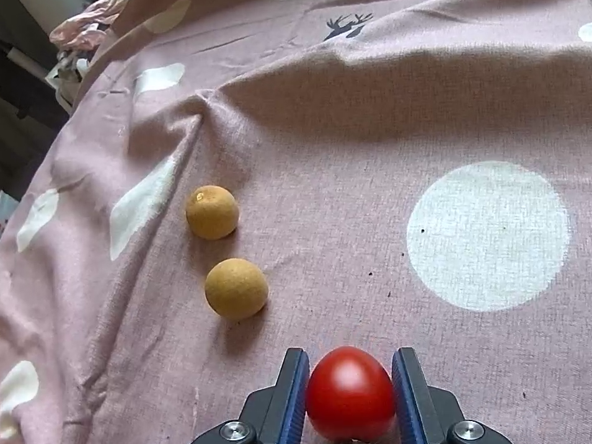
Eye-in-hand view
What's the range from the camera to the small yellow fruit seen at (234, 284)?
15 centimeters
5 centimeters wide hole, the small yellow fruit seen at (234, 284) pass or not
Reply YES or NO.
YES
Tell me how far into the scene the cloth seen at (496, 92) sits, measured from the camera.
16 centimeters
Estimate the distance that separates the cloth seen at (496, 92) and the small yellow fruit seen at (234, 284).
14 centimeters
